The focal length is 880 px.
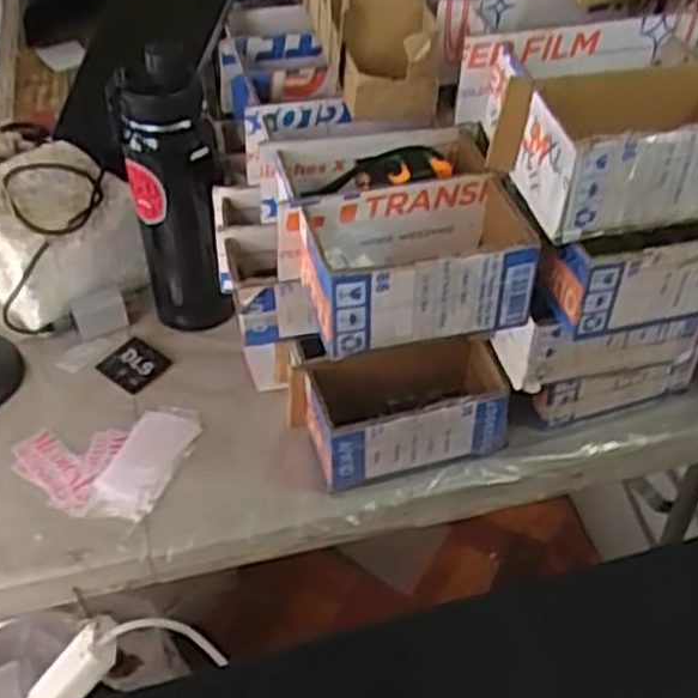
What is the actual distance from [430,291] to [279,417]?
0.27 metres

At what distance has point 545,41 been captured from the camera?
658mm

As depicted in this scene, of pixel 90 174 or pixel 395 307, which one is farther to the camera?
pixel 90 174

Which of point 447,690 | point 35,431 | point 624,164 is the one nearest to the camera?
point 447,690

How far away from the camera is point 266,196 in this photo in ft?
2.44

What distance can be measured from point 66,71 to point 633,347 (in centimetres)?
118.8

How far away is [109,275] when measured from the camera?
0.93m

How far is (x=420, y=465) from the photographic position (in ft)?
2.50

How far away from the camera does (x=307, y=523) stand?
2.415 feet

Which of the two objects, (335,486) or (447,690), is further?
(335,486)

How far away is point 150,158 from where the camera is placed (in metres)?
0.80

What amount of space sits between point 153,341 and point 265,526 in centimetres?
27.1

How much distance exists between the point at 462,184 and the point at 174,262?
38.5 centimetres

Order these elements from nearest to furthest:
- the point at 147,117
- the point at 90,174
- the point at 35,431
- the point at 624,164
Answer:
1. the point at 624,164
2. the point at 147,117
3. the point at 35,431
4. the point at 90,174

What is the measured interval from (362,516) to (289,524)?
0.06 meters

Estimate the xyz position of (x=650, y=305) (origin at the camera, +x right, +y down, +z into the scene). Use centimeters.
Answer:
(22.7, -3.2, 64.6)

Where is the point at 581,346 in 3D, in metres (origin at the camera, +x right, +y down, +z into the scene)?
(0.186, -0.002, 0.695)

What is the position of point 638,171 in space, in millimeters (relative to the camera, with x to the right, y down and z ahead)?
(191, -117, 566)

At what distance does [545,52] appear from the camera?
0.67 metres

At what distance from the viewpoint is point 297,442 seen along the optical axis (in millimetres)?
802

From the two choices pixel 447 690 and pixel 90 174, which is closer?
pixel 447 690

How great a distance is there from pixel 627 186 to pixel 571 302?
111 mm

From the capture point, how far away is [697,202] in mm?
600
